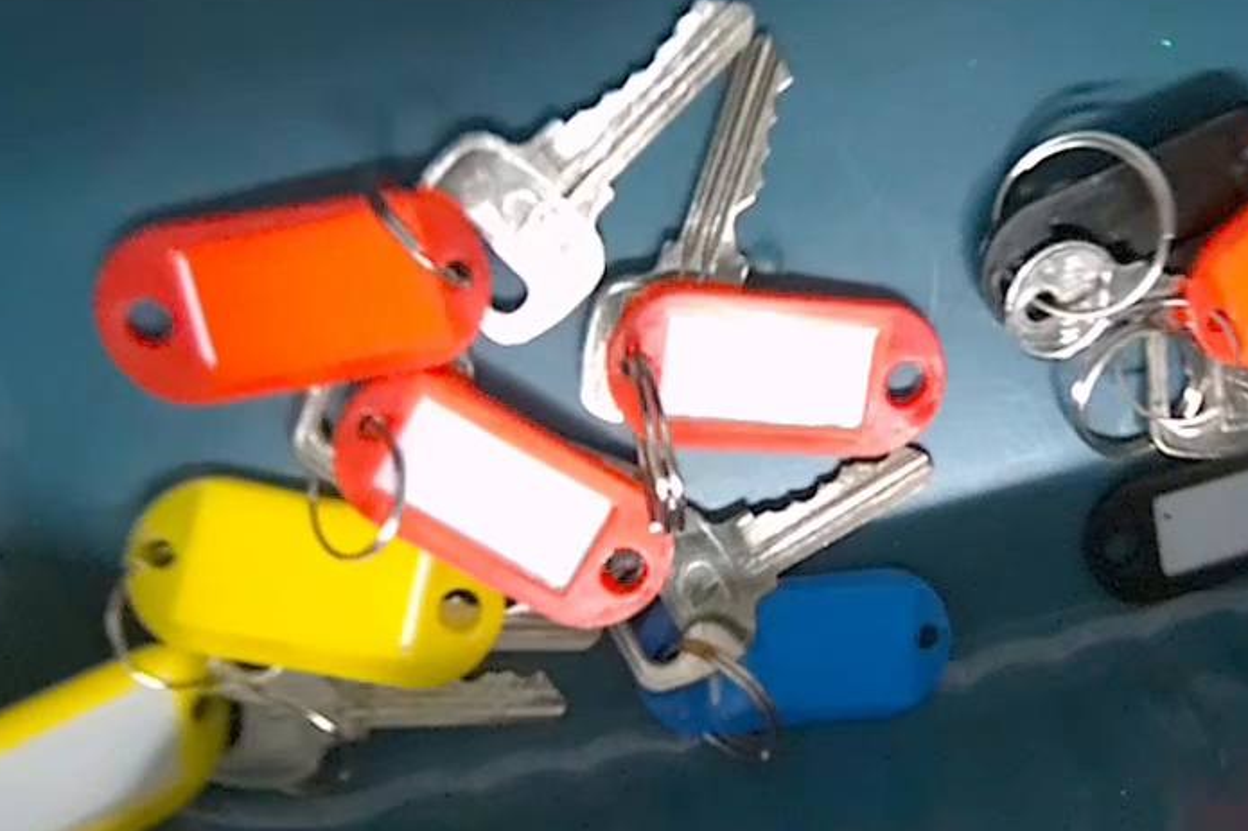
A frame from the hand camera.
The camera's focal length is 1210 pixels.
From the image, estimate how long the red-tagged key seen at x=302, y=295 really is. Measure in mm. Digits only.
Answer:
47
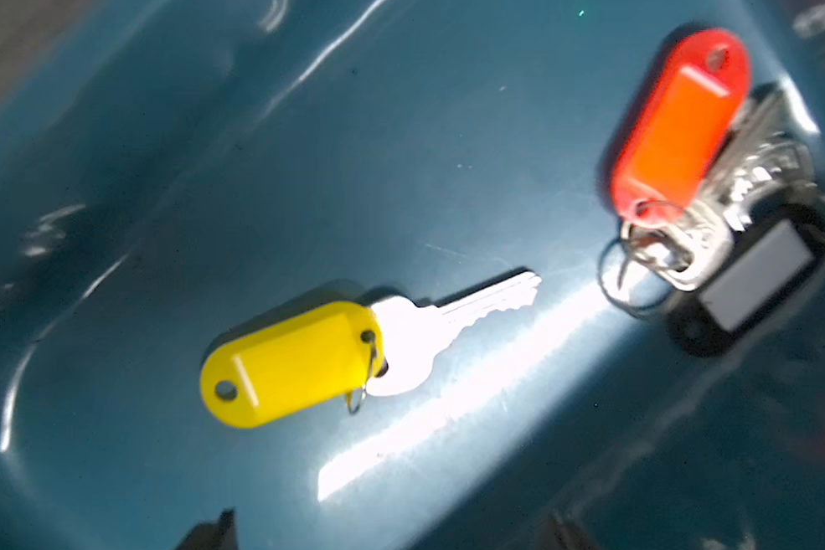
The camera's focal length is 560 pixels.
From the image, estimate how long the yellow-tagged key seen at x=312, y=357 really is. Measure in mm. Digits only.
Answer:
47
